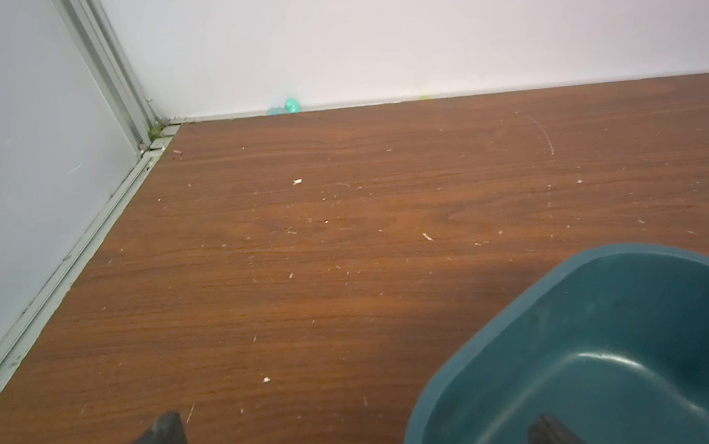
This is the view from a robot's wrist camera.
Compared with the spot at (215, 139), is the teal box @ (661, 370) closer to the camera? True or false? Answer: true
What's the depth of the spot at (593, 113) in this frame, in cm? Answer: 35.7 cm
Taking depth into account, what's the distance between the teal box @ (661, 370) and the spot at (243, 336), in cm? Answer: 22.3 cm
Need the camera-distance difference: the spot at (86, 64) minus the spot at (423, 209). Give it in cm. Answer: 9.3 cm
please estimate depth for the spot at (608, 235)
Give it in cm. Answer: 24.1 cm
Is the spot at (243, 336) nearer the camera than the spot at (524, 100), or is it the reverse? Answer: the spot at (243, 336)
How far from the spot at (215, 139) is the spot at (608, 235), in cm? Answer: 37.8 cm
